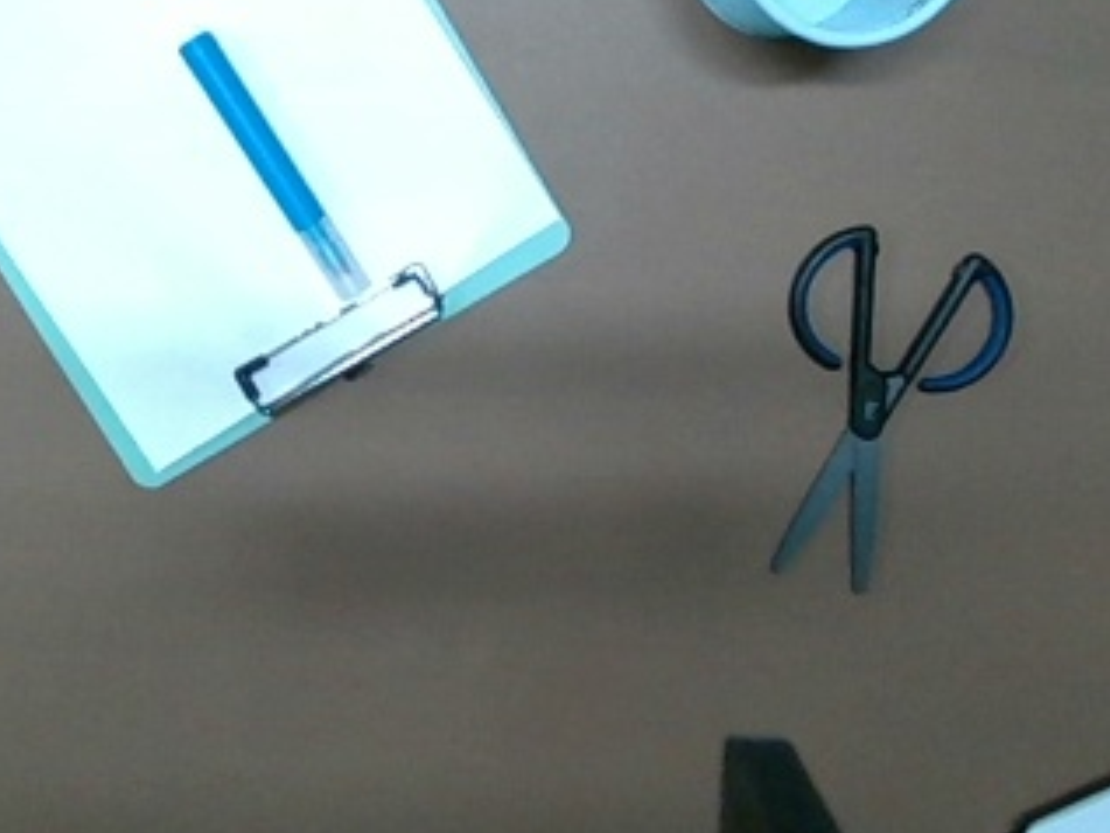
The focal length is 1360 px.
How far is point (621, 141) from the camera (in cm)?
58.4
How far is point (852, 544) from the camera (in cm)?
60.6
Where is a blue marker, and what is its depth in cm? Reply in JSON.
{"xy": [201, 47], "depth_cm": 56.4}
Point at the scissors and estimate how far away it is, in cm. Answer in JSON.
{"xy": [873, 386], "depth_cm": 59.3}
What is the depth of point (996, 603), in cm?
61.1
